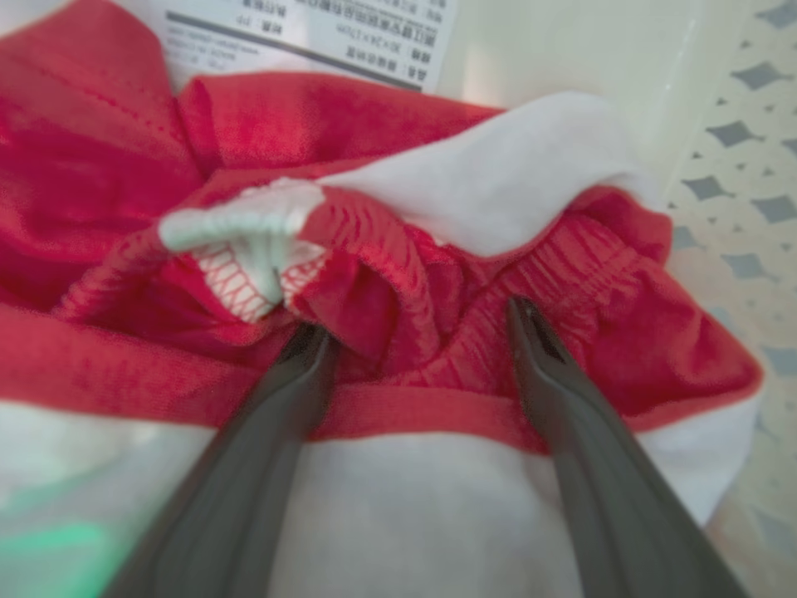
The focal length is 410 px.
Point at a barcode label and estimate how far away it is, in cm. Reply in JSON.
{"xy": [315, 33], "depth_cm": 9.6}
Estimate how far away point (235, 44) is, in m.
0.094
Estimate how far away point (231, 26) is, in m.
0.092
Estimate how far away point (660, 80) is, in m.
0.113
